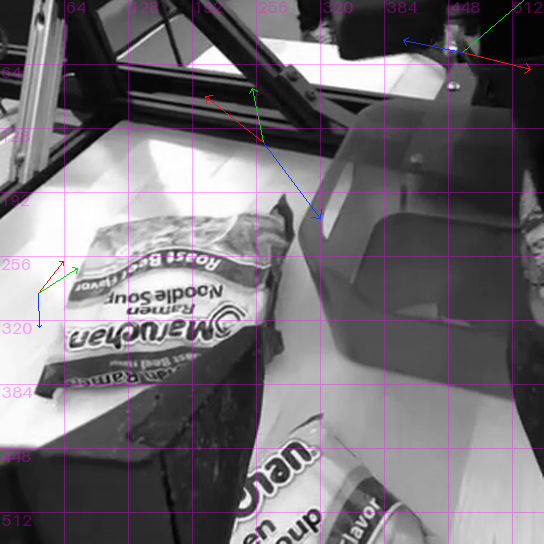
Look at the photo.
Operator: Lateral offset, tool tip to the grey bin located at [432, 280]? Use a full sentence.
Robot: With respect to the gripper tips, the lateral displacement of the grey bin located at [432, 280] is 5.1 cm right.
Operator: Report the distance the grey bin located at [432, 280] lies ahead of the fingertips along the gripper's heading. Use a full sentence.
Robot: Ignoring sideways offset, the grey bin located at [432, 280] is ahead of the fingertips along the approach axis by 18.5 cm.
